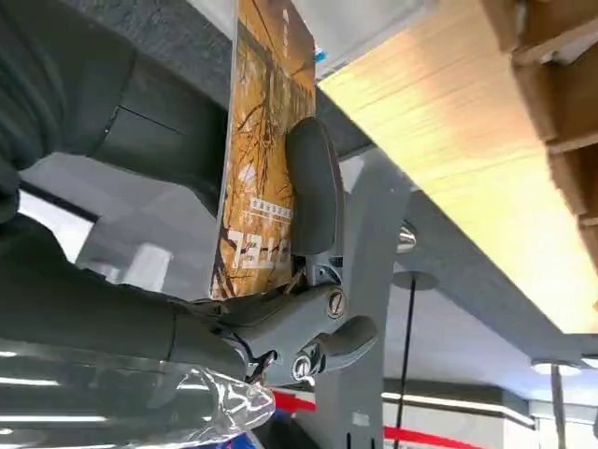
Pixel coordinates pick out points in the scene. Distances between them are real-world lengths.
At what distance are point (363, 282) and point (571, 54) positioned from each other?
1.181 m

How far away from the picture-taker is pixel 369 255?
4.282ft

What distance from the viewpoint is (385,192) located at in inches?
55.45

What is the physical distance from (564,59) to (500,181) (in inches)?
6.39

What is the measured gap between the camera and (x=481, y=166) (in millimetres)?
258

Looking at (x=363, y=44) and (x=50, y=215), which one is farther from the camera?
(x=50, y=215)

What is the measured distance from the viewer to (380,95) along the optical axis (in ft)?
0.736

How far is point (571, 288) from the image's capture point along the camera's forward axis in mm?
373

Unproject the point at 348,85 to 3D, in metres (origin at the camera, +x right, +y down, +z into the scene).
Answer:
(0.028, -0.076, 0.222)

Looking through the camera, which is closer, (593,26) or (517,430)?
(593,26)

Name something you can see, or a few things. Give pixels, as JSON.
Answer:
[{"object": "orange printed card", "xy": [262, 159]}]

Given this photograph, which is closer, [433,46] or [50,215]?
[433,46]

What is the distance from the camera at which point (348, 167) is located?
151.0 centimetres

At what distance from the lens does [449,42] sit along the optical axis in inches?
7.40

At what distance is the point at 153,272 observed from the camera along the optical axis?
2.841 meters

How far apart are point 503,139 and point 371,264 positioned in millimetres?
1089

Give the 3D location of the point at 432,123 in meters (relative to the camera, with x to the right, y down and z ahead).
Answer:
(0.077, -0.058, 0.235)

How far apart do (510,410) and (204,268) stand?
12.732 feet
